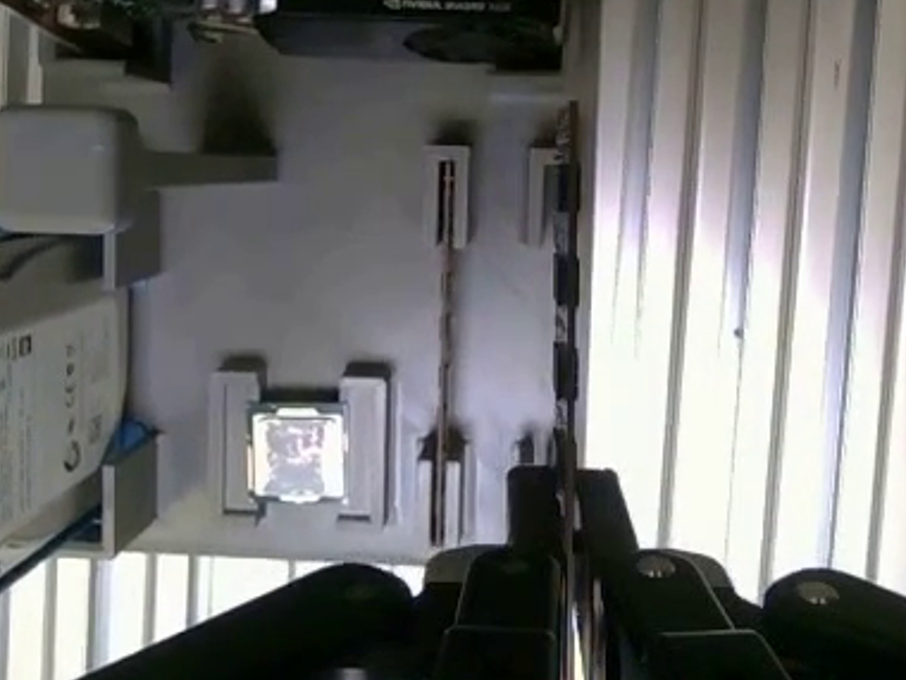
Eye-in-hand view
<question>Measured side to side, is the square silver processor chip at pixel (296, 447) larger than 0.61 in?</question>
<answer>Yep</answer>
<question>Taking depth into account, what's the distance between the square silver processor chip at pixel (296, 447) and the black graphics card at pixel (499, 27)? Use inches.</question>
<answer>7 in</answer>
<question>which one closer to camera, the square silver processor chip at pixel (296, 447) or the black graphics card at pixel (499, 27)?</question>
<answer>The black graphics card</answer>
